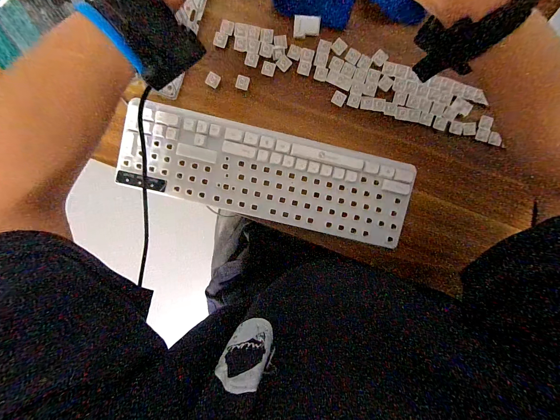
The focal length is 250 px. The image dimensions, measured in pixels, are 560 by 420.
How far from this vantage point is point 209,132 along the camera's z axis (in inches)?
13.81

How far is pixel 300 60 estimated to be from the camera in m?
0.345

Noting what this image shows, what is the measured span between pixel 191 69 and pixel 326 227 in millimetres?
295

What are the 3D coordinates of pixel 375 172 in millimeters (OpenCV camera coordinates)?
(137, -54, 357)

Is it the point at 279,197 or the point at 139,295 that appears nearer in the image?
the point at 139,295

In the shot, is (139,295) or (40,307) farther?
(139,295)

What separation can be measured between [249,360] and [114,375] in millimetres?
122

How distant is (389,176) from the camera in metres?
0.356

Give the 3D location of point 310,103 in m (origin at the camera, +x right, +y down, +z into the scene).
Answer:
(0.044, -0.154, 0.359)

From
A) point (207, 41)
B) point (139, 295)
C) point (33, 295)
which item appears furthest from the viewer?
point (207, 41)

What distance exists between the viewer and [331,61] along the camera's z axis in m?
0.346

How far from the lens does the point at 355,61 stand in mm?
347

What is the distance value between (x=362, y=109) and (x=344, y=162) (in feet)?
0.263

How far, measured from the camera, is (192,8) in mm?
335

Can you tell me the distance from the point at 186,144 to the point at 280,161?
136 millimetres

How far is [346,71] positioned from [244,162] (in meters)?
0.191

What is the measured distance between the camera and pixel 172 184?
0.360 m

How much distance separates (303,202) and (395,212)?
13.6 centimetres

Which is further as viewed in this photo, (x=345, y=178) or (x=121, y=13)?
(x=345, y=178)

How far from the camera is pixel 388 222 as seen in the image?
1.197 ft

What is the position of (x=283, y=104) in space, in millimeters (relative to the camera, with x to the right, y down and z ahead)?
(5, -155, 364)

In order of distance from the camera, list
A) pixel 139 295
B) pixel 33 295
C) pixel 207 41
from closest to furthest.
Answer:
pixel 33 295 < pixel 139 295 < pixel 207 41

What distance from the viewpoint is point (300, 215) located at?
0.365 metres
